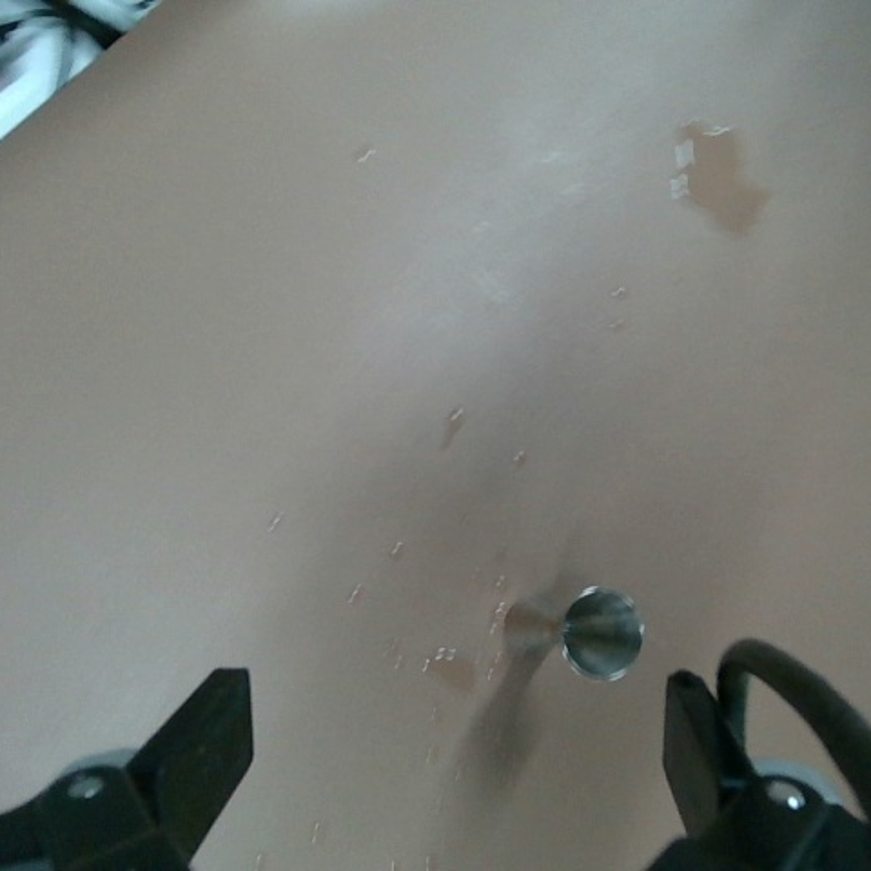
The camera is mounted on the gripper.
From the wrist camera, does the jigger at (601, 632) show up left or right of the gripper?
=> Right.
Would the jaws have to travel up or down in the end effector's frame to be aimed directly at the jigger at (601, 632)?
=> Down.
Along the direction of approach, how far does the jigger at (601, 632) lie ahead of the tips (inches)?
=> 8.5 inches.
